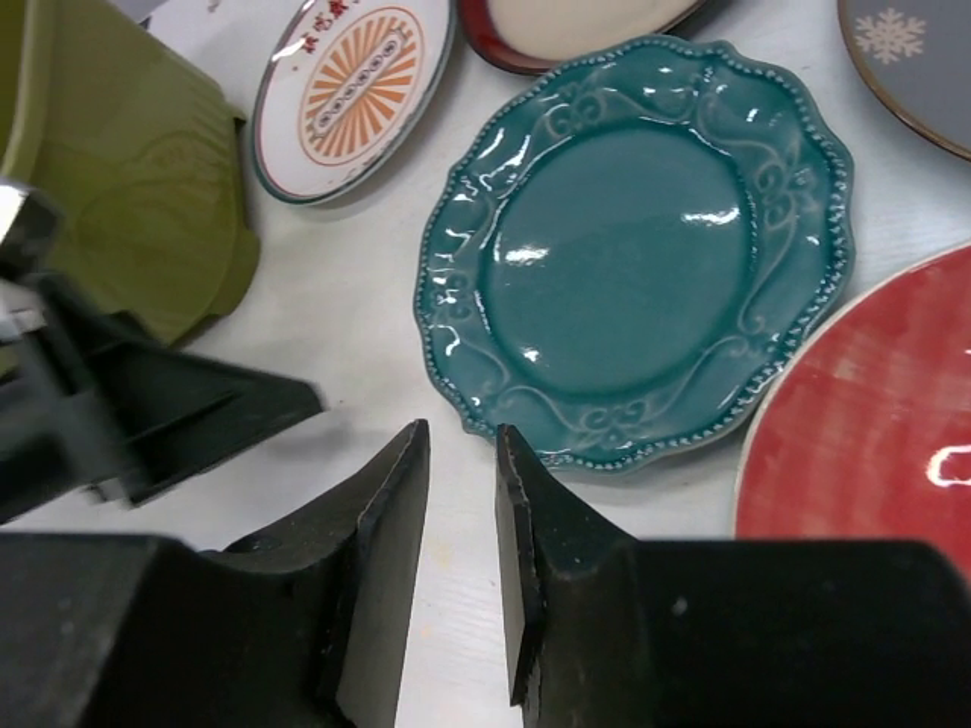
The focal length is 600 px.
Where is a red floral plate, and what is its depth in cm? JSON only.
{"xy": [857, 448], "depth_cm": 20.0}
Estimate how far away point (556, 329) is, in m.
0.288
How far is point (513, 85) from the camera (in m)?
0.351
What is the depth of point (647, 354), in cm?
25.9
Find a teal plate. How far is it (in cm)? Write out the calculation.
Position in the image: (639, 243)
Endpoints: (488, 438), (771, 66)
Apparent size = sqrt((771 - 488)**2 + (438 - 66)**2) = 467 px
Actual size ~ 19.6 cm
Distance from the camera = focal length * actual size / apparent size = 600 * 19.6 / 467 = 25.2 cm
